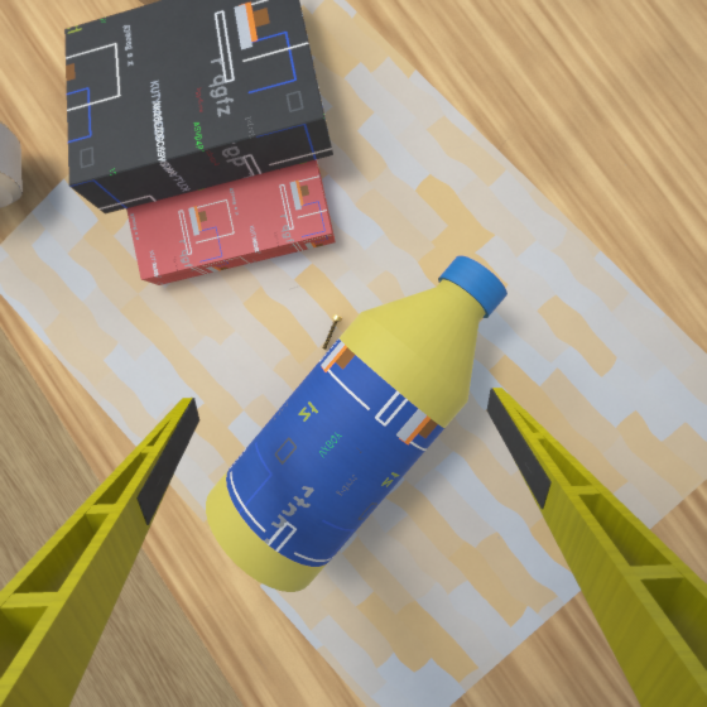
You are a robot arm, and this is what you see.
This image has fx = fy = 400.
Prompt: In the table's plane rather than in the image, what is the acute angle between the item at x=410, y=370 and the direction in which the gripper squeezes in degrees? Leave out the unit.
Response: 48

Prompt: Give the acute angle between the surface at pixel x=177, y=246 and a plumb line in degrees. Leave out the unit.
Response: 90

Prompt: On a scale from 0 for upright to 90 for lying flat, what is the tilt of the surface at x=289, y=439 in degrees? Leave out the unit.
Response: 56

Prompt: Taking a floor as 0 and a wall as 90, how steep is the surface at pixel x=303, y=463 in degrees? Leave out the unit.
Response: 13

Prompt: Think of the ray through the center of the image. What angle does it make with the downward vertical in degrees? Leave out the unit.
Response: 4

